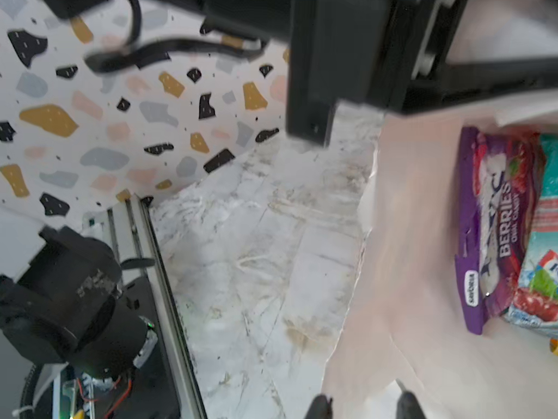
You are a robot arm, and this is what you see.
Which one's further back, the spot at (68, 332) or the spot at (296, 121)?
The farther one is the spot at (68, 332).
What is the true 3D distance from the spot at (271, 298) to the spot at (62, 200)? (Unit: inches)
16.5 in
The spot at (242, 283) and the spot at (103, 353): which is further from the camera?
I think the spot at (242, 283).
Is the camera more than 46 in away from the spot at (239, 129)?
no
Given the spot at (271, 298) and the spot at (62, 200), return the one closer to the camera.
The spot at (271, 298) is nearer the lens.
I'd like to know the distance between the spot at (239, 129) and the spot at (68, 332). (Unit: inches)
The distance is about 17.6 in.
